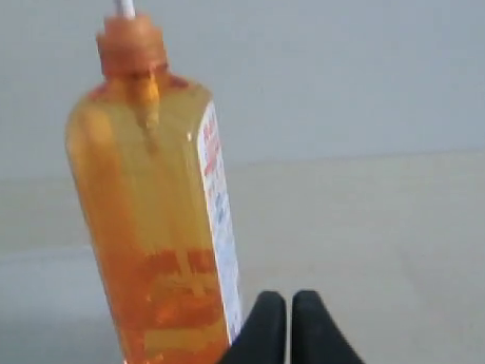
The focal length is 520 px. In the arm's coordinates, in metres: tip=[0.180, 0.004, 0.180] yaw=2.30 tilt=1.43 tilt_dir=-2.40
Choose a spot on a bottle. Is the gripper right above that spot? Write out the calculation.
Bottle: at (161, 231)
Where the gripper would land: below the image
Error right in the image ≈ -0.081 m
Error up in the image ≈ 0.163 m
Image right, in the arm's axes = (cos(yaw), sin(yaw)) = (cos(2.30), sin(2.30)) = (-0.666, 0.746)
Image up, in the arm's axes = (-sin(yaw), cos(yaw)) = (-0.746, -0.666)
Move = error right × image right + error up × image up = -0.081 × (-0.666, 0.746) + 0.163 × (-0.746, -0.666) = (-0.068, -0.169) m
Target = tip + move = (0.180, 0.004) + (-0.068, -0.169) = (0.112, -0.165) m
Length of the move = √((-0.068)² + (-0.169)²) = 0.182 m
Lined up (within 0.02 m)? 0.182 ≥ 0.02, so no
